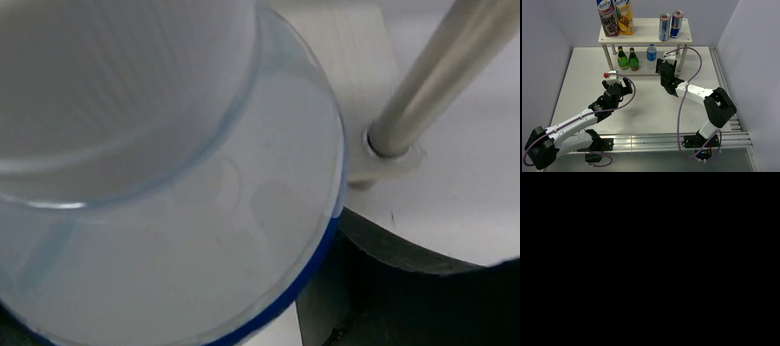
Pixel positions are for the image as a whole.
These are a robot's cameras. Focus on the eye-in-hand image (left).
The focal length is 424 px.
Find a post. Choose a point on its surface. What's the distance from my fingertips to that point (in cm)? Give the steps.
Where the fingertips would meet: pixel (196, 178), depth ≈ 14.9 cm
Post: pixel (461, 31), depth ≈ 15.6 cm
Ahead = object depth - fingertip depth = 15.6 - 14.9 = 0.7 cm
Right of the fingertips ≈ 9.8 cm
Down from the fingertips ≈ -5.4 cm
Distance = sqrt(ahead^2 + right^2 + down^2) = sqrt(0.7^2 + 9.8^2 + (-5.4)^2) = 11.2 cm
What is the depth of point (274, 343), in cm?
27.5
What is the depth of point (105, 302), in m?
0.074
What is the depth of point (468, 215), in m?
0.303
